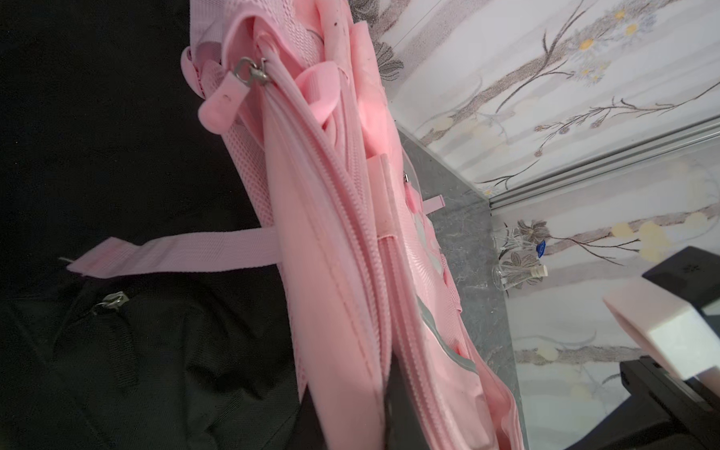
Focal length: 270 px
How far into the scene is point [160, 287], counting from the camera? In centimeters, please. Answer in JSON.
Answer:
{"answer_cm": 19.9}
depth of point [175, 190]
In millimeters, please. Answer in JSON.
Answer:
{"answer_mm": 236}
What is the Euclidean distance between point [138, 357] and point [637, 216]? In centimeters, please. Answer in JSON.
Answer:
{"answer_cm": 90.8}
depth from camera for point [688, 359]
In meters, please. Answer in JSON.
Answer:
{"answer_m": 0.111}
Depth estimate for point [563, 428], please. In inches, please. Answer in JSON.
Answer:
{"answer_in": 24.7}
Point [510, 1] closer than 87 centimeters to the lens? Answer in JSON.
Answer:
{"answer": true}
